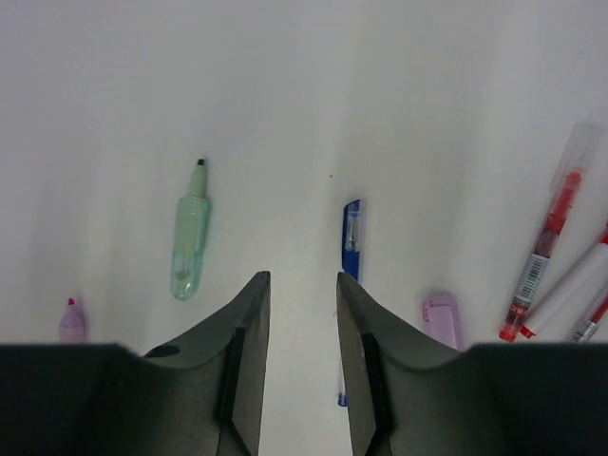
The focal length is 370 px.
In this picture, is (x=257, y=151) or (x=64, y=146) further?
(x=64, y=146)

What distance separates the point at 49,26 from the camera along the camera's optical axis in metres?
0.351

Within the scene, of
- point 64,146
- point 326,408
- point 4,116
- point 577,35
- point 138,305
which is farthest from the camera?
point 4,116

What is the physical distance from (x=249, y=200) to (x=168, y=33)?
162 millimetres

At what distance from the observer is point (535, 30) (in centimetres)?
23.4

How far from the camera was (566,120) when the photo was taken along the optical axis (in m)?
0.230

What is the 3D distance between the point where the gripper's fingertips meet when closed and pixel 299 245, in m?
0.134

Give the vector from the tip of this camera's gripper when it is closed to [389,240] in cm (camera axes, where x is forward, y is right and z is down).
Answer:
(11.4, 6.0, -1.3)

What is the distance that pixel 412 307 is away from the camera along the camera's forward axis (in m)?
0.259

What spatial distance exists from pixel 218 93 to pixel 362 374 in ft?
0.909

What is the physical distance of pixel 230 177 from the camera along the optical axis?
0.979ft

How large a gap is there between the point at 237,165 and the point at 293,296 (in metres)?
0.112

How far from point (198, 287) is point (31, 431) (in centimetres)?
28.9

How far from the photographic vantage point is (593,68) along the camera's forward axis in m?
0.225

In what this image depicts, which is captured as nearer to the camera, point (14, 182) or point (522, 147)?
point (522, 147)

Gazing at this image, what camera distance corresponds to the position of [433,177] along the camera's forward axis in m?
0.254

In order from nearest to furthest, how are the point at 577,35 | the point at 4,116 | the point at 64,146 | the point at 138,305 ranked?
the point at 577,35, the point at 138,305, the point at 64,146, the point at 4,116

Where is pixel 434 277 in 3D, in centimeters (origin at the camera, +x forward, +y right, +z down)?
(25.5, 8.7, 3.1)

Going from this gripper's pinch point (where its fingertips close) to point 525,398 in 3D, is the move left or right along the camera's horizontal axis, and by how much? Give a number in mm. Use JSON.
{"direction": "right", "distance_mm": 20}

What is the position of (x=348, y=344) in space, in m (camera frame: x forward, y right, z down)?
(0.105, 0.011, 0.032)

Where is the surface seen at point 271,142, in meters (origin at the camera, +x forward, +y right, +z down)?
(0.288, -0.028, -0.070)

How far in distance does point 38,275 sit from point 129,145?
0.539 ft

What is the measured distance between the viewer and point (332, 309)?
0.906ft

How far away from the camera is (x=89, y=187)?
340 mm

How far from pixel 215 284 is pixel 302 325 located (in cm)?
8.0

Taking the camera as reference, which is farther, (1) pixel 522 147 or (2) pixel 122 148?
(2) pixel 122 148

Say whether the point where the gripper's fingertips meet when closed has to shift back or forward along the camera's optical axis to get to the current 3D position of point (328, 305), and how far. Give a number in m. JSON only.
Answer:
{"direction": "forward", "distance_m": 0.128}
